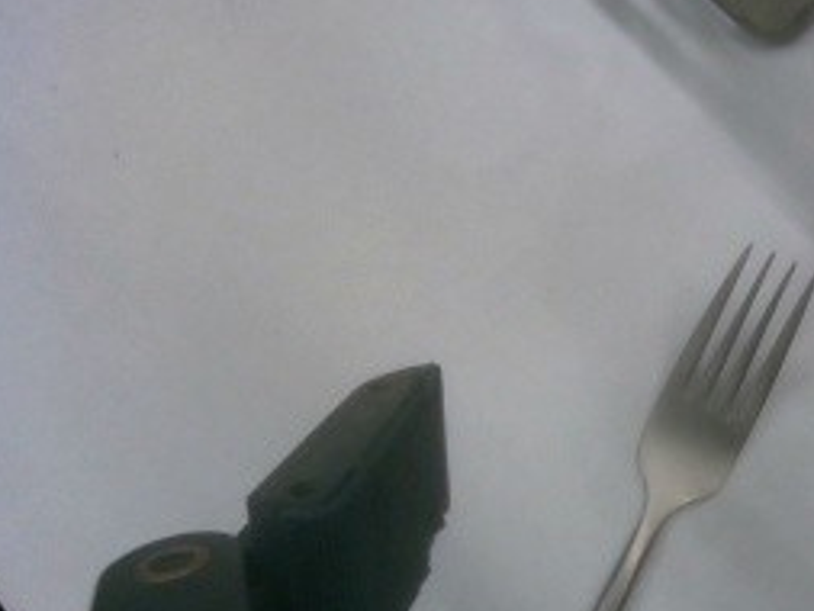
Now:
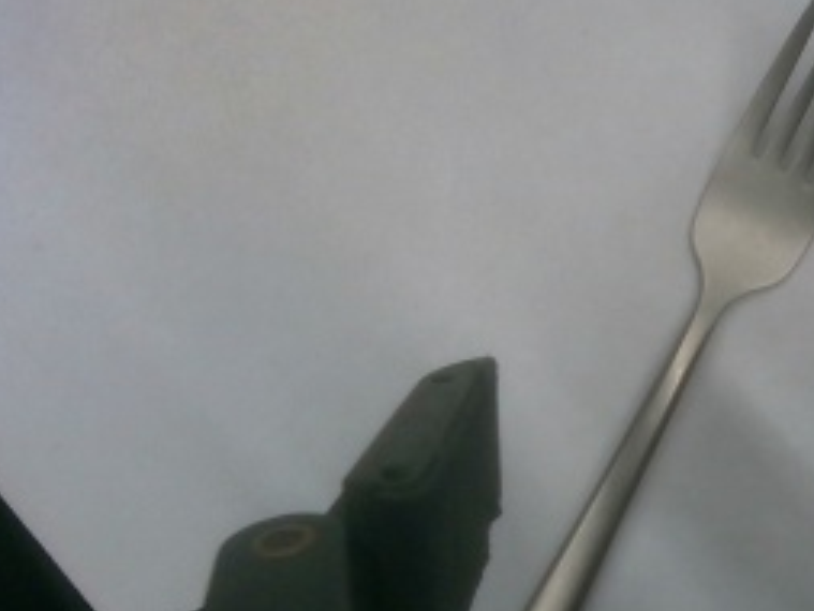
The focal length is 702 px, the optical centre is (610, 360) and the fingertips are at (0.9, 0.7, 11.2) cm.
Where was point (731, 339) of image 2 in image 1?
[674, 542]
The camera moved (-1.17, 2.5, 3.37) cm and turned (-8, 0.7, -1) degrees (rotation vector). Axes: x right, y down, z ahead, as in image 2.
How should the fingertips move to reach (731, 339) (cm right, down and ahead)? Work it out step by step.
Same point in image 1: (674, 542)
Lens distortion: small
With the camera's turn undone = (674, 542) rotated by (8, -0.7, 1) degrees = (662, 441)
Disparity in y = 441 - 339 = 102 px
Pixels from centre = 441 - 360 = 81 px
Depth = (focal length * move down - pixels from centre * move ahead) / disparity = (702 * 2.5 - 81 * 3.37) / 102 = (1755 - 272.97) / 102 = 1482.03 / 102 = 14.5 cm
Right of the camera = (x - centre x) * depth / focal length = (731 - 610) * 14.5 / 702 = 2.5 cm
Down from the camera = (y - centre y) * depth / focal length = (339 - 360) * 14.5 / 702 = -0.4 cm
Offset = (right, down, depth) - fingertips = (2.5, -0.4, 14.5) - (0.9, 0.7, 11.2) = (1.6, -1.1, 3.3) cm
Would the fingertips close on that exact spot? no
